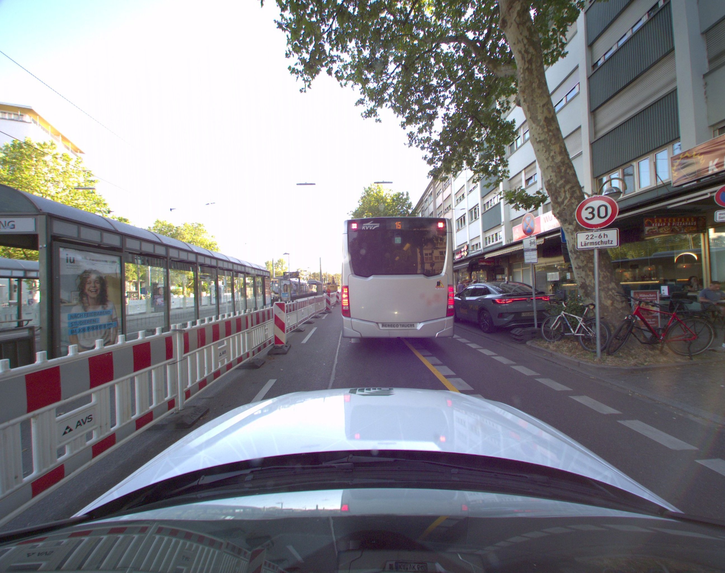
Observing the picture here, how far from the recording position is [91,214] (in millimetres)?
5233

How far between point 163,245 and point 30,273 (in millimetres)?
10234

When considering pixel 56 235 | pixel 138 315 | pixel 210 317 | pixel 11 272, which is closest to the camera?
pixel 138 315

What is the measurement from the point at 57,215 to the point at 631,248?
65.8ft

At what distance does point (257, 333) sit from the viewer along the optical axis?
5806 mm

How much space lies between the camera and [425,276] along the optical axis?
5941mm

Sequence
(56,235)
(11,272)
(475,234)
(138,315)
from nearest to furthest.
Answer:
(138,315), (56,235), (11,272), (475,234)

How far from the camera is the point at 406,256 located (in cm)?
593

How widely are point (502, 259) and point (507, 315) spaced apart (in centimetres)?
1360

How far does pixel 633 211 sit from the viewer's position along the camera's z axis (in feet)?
26.3

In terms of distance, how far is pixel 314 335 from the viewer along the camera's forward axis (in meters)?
8.67

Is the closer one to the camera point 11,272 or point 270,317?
point 270,317

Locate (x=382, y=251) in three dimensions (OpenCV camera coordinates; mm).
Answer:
(324, -726, 5983)

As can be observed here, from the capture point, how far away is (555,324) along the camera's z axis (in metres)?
6.51

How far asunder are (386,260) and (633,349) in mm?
5055

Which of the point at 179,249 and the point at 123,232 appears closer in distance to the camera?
the point at 123,232

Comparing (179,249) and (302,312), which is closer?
(179,249)

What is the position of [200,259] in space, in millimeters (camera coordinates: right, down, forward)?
(-5270, -803, 8567)

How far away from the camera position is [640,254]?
50.9ft

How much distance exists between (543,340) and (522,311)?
4.74ft

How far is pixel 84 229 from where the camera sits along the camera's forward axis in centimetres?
469

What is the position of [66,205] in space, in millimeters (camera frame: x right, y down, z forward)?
(-5347, -1387, 4815)

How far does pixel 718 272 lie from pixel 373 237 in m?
10.4
